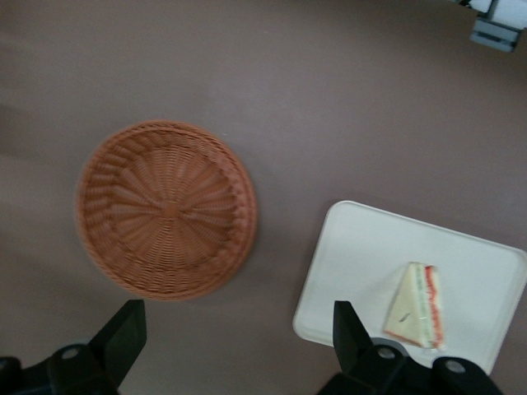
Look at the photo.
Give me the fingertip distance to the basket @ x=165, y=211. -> 42.2 centimeters
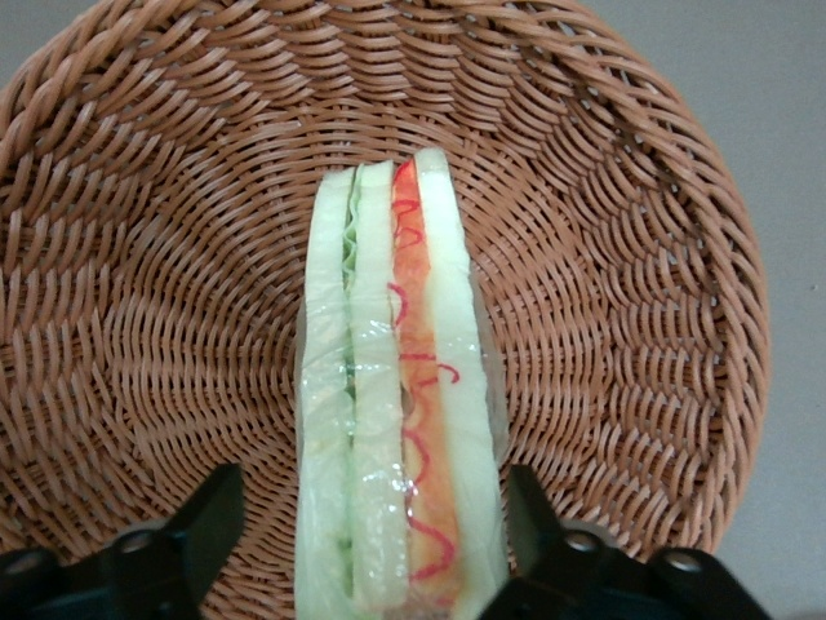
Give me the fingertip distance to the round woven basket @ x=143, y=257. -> 13.5 centimeters
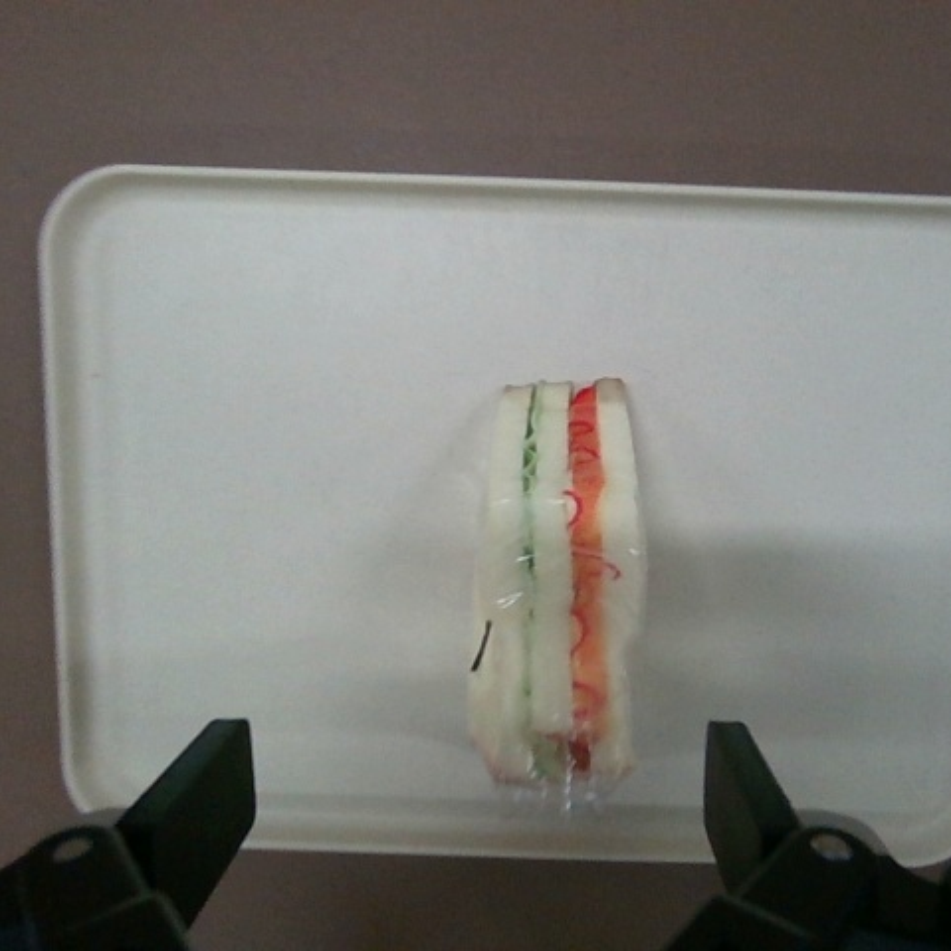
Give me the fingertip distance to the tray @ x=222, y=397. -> 19.2 centimeters
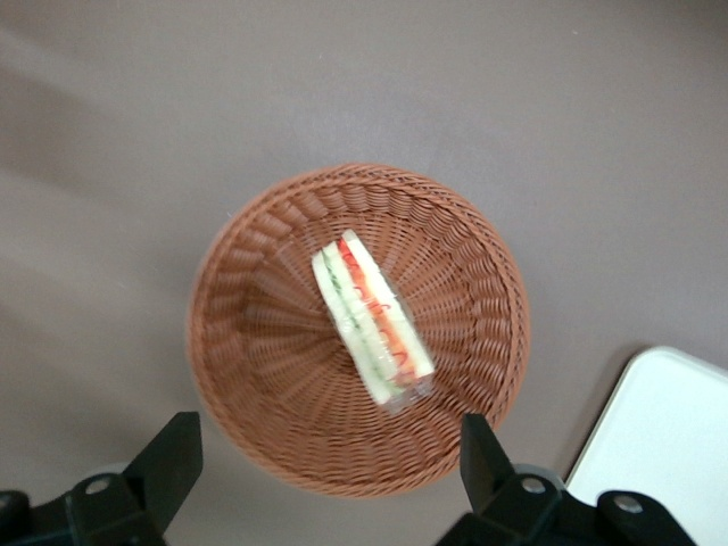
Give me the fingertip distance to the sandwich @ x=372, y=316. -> 16.9 centimeters
